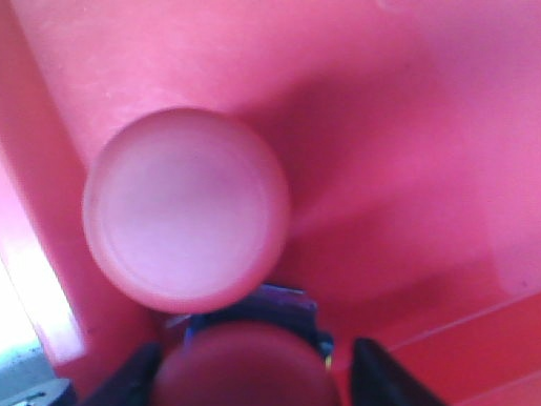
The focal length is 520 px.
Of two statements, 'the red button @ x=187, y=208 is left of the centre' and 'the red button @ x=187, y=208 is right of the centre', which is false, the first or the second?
the second

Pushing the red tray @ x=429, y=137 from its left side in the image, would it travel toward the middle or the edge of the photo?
the edge

